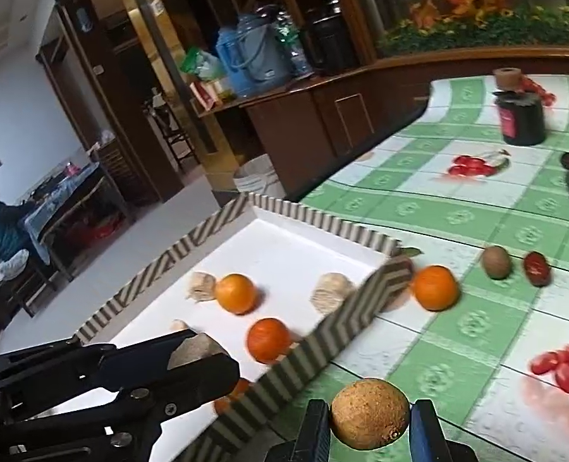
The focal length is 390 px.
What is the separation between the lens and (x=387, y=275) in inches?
10.27

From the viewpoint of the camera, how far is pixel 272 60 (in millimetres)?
1553

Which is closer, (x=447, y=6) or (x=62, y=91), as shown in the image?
(x=447, y=6)

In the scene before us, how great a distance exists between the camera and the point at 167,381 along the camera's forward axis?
143mm

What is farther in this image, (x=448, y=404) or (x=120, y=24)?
(x=120, y=24)

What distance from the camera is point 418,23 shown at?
1202 mm

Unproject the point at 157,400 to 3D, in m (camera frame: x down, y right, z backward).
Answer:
(0.061, -0.051, -0.133)

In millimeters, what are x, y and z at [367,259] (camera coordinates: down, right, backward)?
(23, 66, -308)

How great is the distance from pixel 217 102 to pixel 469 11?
4.281ft

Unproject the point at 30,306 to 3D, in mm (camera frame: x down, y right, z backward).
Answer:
(593, -2708, -3416)

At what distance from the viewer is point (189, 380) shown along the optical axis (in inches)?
5.82

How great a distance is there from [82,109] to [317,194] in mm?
4813

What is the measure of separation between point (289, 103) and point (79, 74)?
3.847 metres

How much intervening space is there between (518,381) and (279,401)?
145mm

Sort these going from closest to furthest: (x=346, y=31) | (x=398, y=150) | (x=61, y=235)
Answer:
(x=398, y=150)
(x=346, y=31)
(x=61, y=235)

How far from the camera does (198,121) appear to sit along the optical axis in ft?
7.365

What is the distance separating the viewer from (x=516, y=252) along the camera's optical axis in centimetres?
25.7

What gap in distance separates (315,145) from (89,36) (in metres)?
2.926

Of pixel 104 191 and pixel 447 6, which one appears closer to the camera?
pixel 447 6

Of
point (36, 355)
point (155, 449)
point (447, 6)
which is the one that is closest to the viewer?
point (36, 355)

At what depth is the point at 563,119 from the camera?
403 millimetres

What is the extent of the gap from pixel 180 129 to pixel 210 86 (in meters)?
2.683

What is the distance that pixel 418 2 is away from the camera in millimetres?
1159
